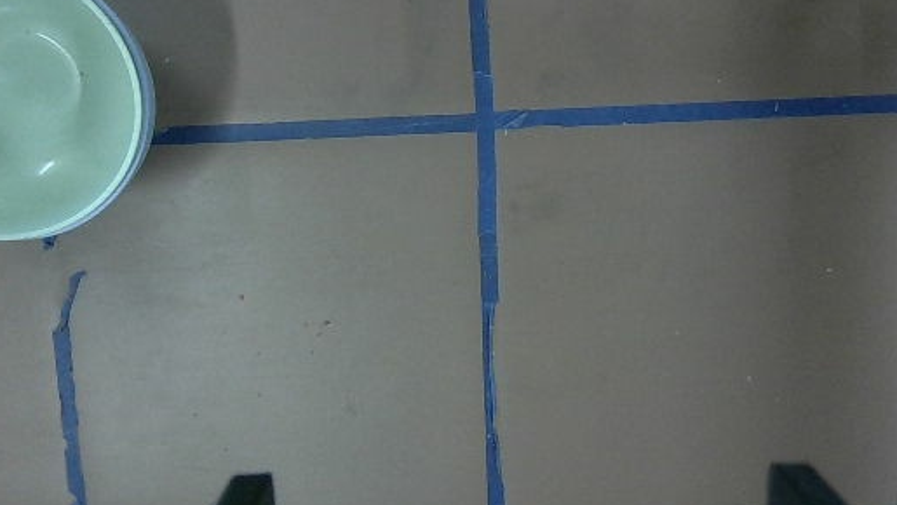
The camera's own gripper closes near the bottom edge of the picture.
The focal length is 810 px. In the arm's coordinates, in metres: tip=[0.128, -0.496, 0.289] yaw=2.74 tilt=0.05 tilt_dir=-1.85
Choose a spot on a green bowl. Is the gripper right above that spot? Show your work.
Green bowl: at (25, 91)
Where the gripper would land: (483, 267)
Gap right in the picture ~ -0.244 m
Gap up in the picture ~ 0.104 m
Picture right, in the arm's axes = (cos(yaw), sin(yaw)) = (cos(2.74), sin(2.74)) = (-0.920, 0.391)
Picture up, in the arm's axes = (-sin(yaw), cos(yaw)) = (-0.391, -0.920)
Move = gap right * picture right + gap up * picture up = -0.244 * (-0.920, 0.391) + 0.104 * (-0.391, -0.920) = (0.184, -0.191) m
Target = tip + move = (0.128, -0.496) + (0.184, -0.191) = (0.312, -0.687) m
Distance to move = sqrt(0.184**2 + (-0.191)**2) = 0.265 m
Lined up (within 0.02 m)? 0.265 >= 0.02, so no
